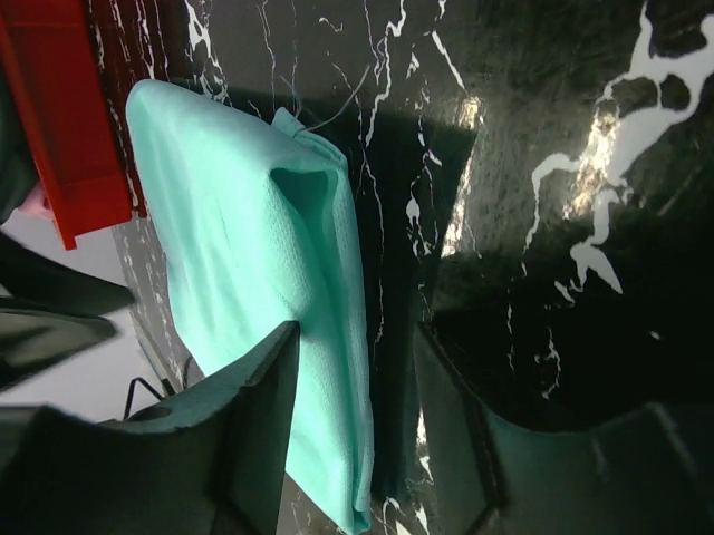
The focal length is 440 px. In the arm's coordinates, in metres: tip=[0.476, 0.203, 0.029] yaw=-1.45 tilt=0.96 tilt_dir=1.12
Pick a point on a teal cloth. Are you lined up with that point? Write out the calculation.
Teal cloth: pixel (249, 195)
Spot straight below the gripper: (397, 311)
Offset right in the image ≈ -0.036 m
Offset up in the image ≈ 0.042 m
Image right, in the arm's axes = (cos(yaw), sin(yaw)) = (cos(-1.45), sin(-1.45)) = (0.121, -0.993)
Image up, in the arm's axes = (-sin(yaw), cos(yaw)) = (0.993, 0.121)
Move = offset right · image right + offset up · image up = -0.036 · (0.121, -0.993) + 0.042 · (0.993, 0.121) = (0.037, 0.041) m
Target = tip + move = (0.476, 0.203) + (0.037, 0.041) = (0.513, 0.244) m
Length of the move = √(0.037² + 0.041²) = 0.055 m
Lined up (within 0.02 m)? 0.055 ≥ 0.02, so no
